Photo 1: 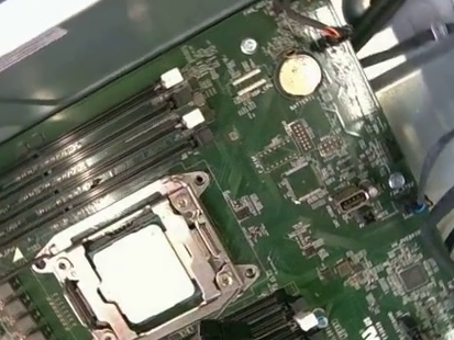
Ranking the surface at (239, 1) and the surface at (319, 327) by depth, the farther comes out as the surface at (319, 327).
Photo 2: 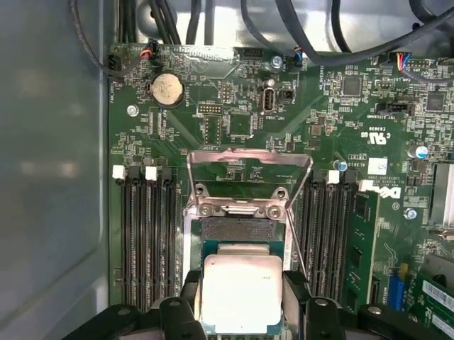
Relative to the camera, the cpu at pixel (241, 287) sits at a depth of 15.2 cm.
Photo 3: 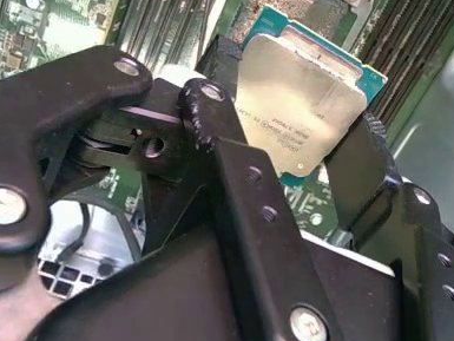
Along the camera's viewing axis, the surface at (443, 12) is 23.5 cm out.
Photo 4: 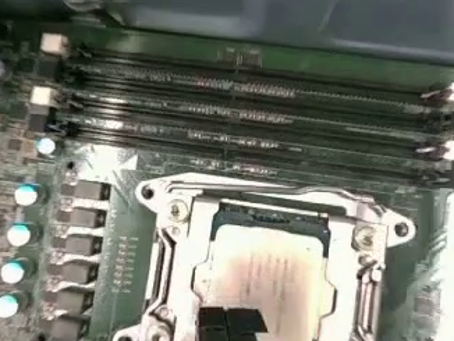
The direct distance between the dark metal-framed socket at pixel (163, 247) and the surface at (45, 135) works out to 6.4 cm.
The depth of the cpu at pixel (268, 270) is 20.4 cm.
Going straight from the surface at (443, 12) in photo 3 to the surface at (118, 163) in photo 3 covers 20.7 cm.
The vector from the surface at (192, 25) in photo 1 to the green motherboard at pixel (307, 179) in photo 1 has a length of 9.5 cm.
